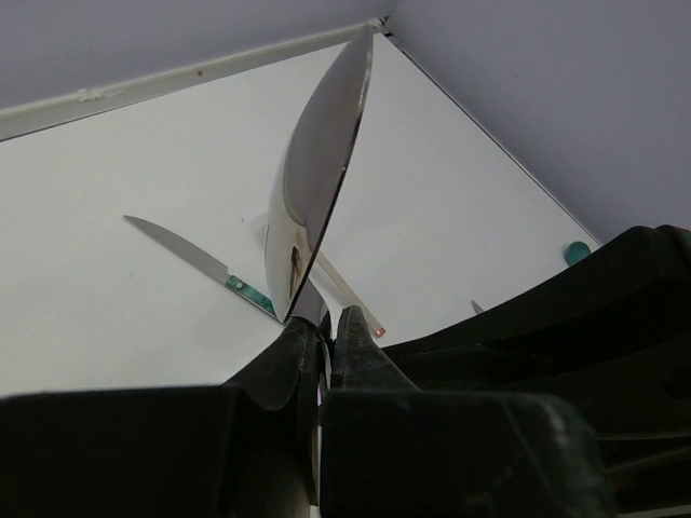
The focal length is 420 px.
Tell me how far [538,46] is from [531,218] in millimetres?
265

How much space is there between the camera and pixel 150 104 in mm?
493

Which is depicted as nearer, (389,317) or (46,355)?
(46,355)

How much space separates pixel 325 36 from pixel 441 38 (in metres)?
0.208

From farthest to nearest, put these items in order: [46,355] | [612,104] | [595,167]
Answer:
[595,167]
[612,104]
[46,355]

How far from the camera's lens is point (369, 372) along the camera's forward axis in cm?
8.5

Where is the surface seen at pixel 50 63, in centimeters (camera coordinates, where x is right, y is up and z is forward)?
(-31.0, 20.9, 43.4)

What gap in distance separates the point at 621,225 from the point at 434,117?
1.153ft

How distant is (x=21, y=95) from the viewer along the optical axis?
1.434 ft

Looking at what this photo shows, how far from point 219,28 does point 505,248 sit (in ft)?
1.590

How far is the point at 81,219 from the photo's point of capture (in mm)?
398

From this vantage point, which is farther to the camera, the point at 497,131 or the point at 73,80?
the point at 497,131

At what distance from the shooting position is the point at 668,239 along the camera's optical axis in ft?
0.404

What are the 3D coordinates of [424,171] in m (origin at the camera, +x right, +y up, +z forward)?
(0.109, 0.134, 0.604)

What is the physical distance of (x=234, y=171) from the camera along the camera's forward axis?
0.488 meters

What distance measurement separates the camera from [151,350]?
0.366 metres

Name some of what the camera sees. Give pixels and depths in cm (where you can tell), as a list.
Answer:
- knife (178,246): 41.9 cm
- table (98,313): 36.5 cm
- spoon (319,174)

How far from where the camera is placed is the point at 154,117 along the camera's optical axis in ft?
1.592
